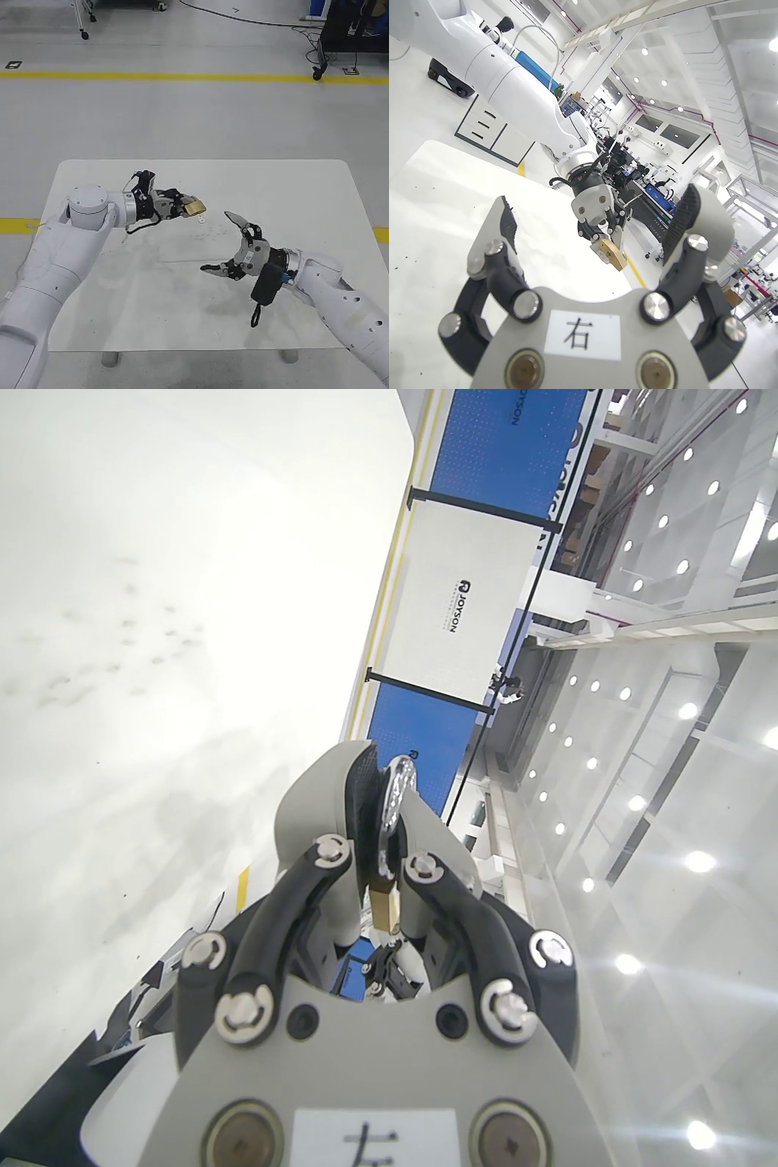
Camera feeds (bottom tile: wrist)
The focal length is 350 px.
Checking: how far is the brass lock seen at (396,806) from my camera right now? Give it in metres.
Somewhere near 0.116 metres.
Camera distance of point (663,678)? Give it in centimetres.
444.4 centimetres or so.
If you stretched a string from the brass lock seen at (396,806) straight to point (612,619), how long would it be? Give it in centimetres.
Around 585.8 centimetres, point to point.
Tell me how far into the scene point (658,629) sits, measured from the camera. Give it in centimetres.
Roughly 399.0 centimetres from the viewpoint.
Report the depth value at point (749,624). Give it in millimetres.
Estimated at 3090 millimetres.
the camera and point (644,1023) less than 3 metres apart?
no
